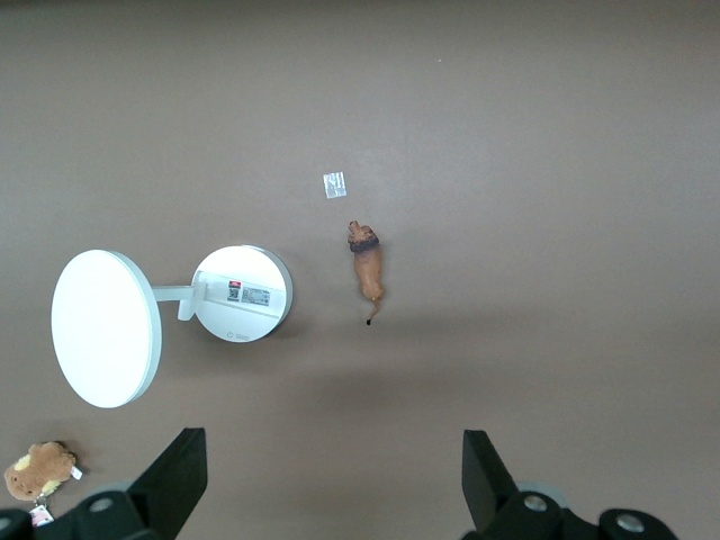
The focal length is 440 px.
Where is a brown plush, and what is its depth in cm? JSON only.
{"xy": [39, 470], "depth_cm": 56.5}
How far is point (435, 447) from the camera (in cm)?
56.5
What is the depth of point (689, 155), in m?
0.516
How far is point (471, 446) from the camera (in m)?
0.137
